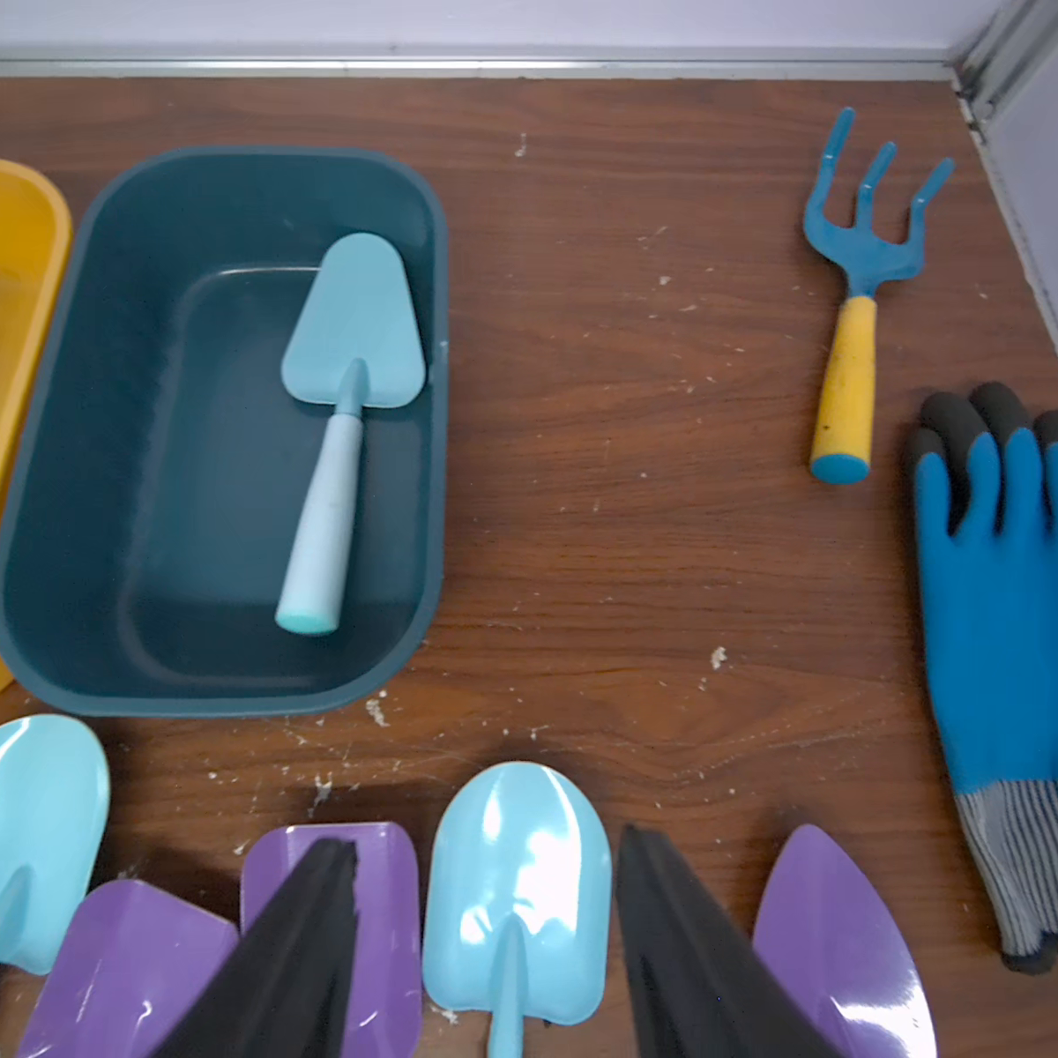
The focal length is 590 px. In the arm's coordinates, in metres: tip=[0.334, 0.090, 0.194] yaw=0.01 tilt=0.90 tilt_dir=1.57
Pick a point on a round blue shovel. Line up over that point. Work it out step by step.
Round blue shovel: at (521, 926)
Spot straight below the gripper: (469, 848)
Gap right in the image: about 0.021 m
Gap up in the image: about -0.026 m
Image right, in the arm's axes = (cos(yaw), sin(yaw)) = (cos(0.01), sin(0.01)) = (1.000, 0.010)
Image up, in the arm's axes = (-sin(yaw), cos(yaw)) = (-0.010, 1.000)
Move = gap right * image right + gap up * image up = 0.021 * (1.000, 0.010) + (-0.026) * (-0.010, 1.000) = (0.021, -0.026) m
Goal = tip + move = (0.334, 0.090) + (0.021, -0.026) = (0.355, 0.064) m
Length of the move = sqrt(0.021^2 + (-0.026)^2) = 0.033 m
Lined up to begin with (within 0.02 m)? 0.033 >= 0.02, so no
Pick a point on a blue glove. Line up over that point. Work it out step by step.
Blue glove: at (1034, 623)
Spot straight below the gripper: (469, 848)
Gap right in the image: about 0.269 m
Gap up in the image: about 0.091 m
Image right, in the arm's axes = (cos(yaw), sin(yaw)) = (cos(0.01), sin(0.01)) = (1.000, 0.010)
Image up, in the arm's axes = (-sin(yaw), cos(yaw)) = (-0.010, 1.000)
Move = gap right * image right + gap up * image up = 0.269 * (1.000, 0.010) + 0.091 * (-0.010, 1.000) = (0.268, 0.094) m
Goal = tip + move = (0.334, 0.090) + (0.268, 0.094) = (0.602, 0.184) m
Length of the move = sqrt(0.268^2 + 0.094^2) = 0.284 m
Lined up to begin with (within 0.02 m)? 0.284 >= 0.02, so no
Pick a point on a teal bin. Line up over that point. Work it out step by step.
Teal bin: at (144, 458)
Spot straight below the gripper: (469, 848)
Gap right in the image: about -0.165 m
Gap up in the image: about 0.163 m
Image right, in the arm's axes = (cos(yaw), sin(yaw)) = (cos(0.01), sin(0.01)) = (1.000, 0.010)
Image up, in the arm's axes = (-sin(yaw), cos(yaw)) = (-0.010, 1.000)
Move = gap right * image right + gap up * image up = -0.165 * (1.000, 0.010) + 0.163 * (-0.010, 1.000) = (-0.167, 0.161) m
Goal = tip + move = (0.334, 0.090) + (-0.167, 0.161) = (0.167, 0.251) m
Length of the move = sqrt((-0.167)^2 + 0.161^2) = 0.232 m
Lined up to begin with (within 0.02 m)? 0.232 >= 0.02, so no
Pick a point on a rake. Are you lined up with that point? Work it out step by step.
Rake: at (853, 275)
Spot straight below the gripper: (469, 848)
Gap right in the image: about 0.226 m
Gap up in the image: about 0.287 m
Image right, in the arm's axes = (cos(yaw), sin(yaw)) = (cos(0.01), sin(0.01)) = (1.000, 0.010)
Image up, in the arm's axes = (-sin(yaw), cos(yaw)) = (-0.010, 1.000)
Move = gap right * image right + gap up * image up = 0.226 * (1.000, 0.010) + 0.287 * (-0.010, 1.000) = (0.223, 0.289) m
Goal = tip + move = (0.334, 0.090) + (0.223, 0.289) = (0.557, 0.379) m
Length of the move = sqrt(0.223^2 + 0.289^2) = 0.365 m
Lined up (within 0.02 m)? 0.365 >= 0.02, so no
